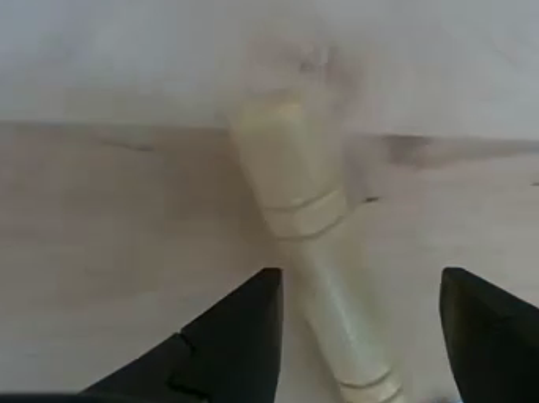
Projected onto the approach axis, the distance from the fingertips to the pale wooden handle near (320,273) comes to 0.8 centimeters.
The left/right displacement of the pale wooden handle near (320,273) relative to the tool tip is 1.0 centimeters left.
